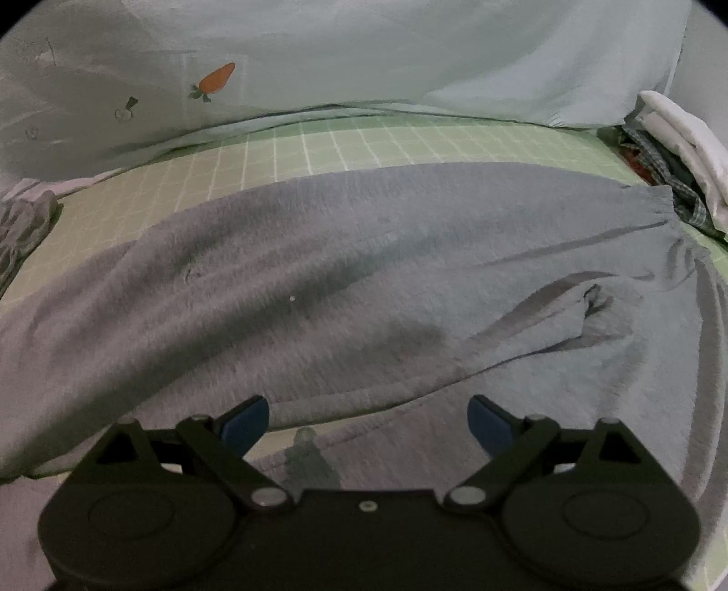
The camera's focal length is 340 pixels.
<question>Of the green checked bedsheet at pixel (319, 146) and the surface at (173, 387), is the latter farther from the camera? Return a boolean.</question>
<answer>False</answer>
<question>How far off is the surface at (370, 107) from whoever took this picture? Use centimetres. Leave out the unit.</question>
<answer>41.1</answer>
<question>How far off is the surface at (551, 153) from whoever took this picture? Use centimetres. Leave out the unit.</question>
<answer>40.9</answer>
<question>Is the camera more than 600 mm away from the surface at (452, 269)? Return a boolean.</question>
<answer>False</answer>
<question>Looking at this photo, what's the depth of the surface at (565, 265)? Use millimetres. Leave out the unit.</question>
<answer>253</answer>
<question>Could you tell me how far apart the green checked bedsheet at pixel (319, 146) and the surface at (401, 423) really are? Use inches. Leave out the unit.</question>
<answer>13.3</answer>
